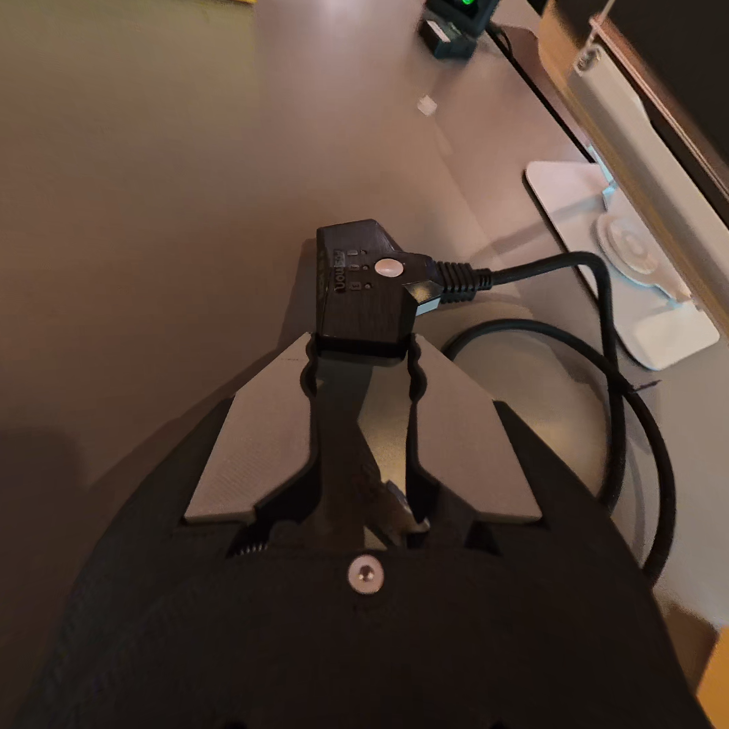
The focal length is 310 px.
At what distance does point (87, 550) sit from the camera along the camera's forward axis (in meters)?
0.111

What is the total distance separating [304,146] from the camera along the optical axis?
8.44 inches

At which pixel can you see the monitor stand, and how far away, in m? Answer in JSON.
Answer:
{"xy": [572, 205], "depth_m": 0.302}

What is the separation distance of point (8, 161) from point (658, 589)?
0.423 meters

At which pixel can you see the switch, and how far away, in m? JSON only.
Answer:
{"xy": [360, 299], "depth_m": 0.140}

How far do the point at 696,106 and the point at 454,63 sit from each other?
0.823 feet

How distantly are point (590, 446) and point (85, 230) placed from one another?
31.8 cm

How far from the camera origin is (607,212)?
0.309m

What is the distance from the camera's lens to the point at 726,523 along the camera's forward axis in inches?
8.92

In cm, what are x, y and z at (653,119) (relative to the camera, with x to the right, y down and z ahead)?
(17.2, -14.6, 18.2)

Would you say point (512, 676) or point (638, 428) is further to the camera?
point (638, 428)

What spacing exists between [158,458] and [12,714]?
7.8 centimetres

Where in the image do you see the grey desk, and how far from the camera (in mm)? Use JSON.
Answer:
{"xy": [157, 197], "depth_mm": 166}

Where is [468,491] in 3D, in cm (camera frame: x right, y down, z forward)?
(2.3, 2.8, 6.7)

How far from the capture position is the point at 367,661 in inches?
1.61

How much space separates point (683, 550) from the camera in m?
0.204

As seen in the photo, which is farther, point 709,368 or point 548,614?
point 709,368

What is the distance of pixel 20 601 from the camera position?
101 millimetres

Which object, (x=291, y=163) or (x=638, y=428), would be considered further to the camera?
(x=638, y=428)

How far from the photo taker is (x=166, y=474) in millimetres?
70
